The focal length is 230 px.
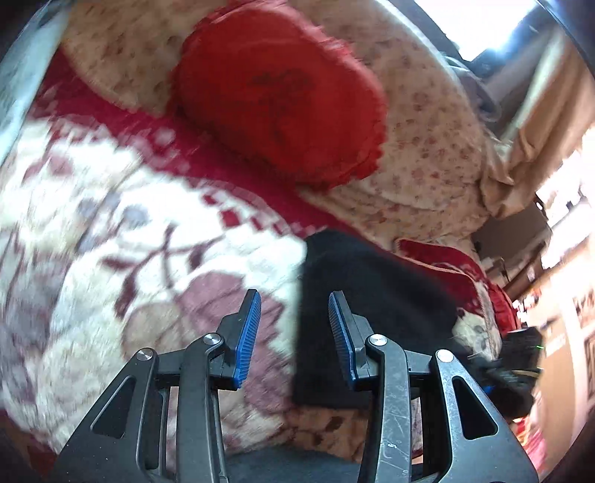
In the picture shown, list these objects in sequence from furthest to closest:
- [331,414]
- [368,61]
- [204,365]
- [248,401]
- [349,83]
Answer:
[368,61], [349,83], [331,414], [248,401], [204,365]

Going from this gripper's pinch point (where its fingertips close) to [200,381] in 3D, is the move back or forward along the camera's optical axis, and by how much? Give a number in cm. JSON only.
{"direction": "back", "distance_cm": 7.5}

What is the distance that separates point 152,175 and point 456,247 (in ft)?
2.840

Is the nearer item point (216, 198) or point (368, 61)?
point (216, 198)

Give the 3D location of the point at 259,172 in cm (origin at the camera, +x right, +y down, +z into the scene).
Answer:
(-5.4, -10.8, 33.4)

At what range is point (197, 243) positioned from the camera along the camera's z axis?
19.0 centimetres

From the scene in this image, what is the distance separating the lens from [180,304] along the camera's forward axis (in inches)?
6.01

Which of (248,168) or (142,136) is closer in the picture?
(142,136)

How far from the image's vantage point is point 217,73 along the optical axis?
256mm

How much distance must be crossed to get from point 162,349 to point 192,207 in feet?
0.447

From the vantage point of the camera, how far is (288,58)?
26.0 centimetres

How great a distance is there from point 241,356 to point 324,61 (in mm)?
387

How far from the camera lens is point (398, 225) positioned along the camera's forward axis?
1.931 feet

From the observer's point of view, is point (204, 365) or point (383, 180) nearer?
point (204, 365)

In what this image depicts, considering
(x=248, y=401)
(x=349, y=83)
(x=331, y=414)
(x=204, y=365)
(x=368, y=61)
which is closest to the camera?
(x=204, y=365)

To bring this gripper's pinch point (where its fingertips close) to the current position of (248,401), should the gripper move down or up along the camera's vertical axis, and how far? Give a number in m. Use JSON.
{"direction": "down", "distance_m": 0.084}

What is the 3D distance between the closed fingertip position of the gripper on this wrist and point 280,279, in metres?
0.099

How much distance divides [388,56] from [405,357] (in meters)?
0.605

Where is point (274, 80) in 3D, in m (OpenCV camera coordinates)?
(-0.030, -0.241, 0.276)

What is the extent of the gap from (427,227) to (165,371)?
2.392ft

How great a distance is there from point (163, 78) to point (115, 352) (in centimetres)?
45.8

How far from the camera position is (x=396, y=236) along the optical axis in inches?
23.63

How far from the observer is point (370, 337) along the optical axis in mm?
80

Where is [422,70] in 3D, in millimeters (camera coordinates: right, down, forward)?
(332, -449, 396)

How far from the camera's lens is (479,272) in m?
0.618

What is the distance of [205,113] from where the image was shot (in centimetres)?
29.3

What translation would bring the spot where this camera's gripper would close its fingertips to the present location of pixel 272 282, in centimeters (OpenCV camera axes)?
(-2.2, 0.4, 8.9)
